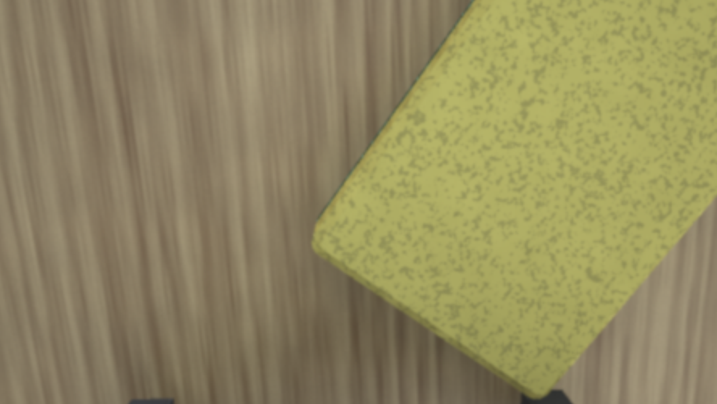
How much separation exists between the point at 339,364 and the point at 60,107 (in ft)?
0.32

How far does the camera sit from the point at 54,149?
0.419 feet

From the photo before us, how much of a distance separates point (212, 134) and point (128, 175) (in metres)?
0.02

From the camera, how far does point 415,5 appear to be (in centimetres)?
12.5

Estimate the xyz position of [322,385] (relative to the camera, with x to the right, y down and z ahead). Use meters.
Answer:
(-0.010, 0.052, 0.140)

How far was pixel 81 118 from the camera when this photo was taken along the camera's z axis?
12.7 centimetres

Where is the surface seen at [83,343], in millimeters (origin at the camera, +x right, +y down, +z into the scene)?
(-75, 39, 136)

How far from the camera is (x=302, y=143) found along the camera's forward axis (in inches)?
5.10

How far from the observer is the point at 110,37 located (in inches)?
4.89

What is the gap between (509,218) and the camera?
0.11 meters

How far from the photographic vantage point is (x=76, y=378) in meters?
0.14

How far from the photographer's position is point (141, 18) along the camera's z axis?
0.406ft
